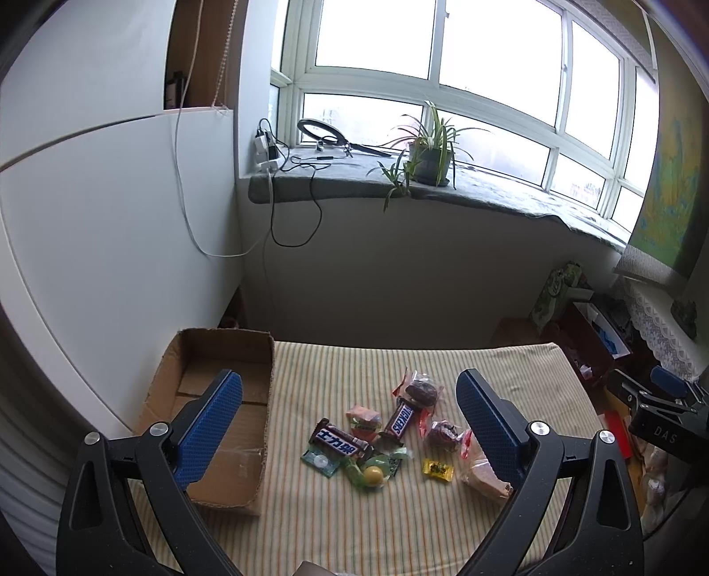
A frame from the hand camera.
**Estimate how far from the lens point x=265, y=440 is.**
The distance between the camera and point x=265, y=440 comes out to 259 mm.

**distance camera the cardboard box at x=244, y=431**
The estimated depth of the cardboard box at x=244, y=431 from the camera is 317 mm.

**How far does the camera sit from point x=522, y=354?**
In this image, the depth of point x=522, y=354 is roughly 466 mm.

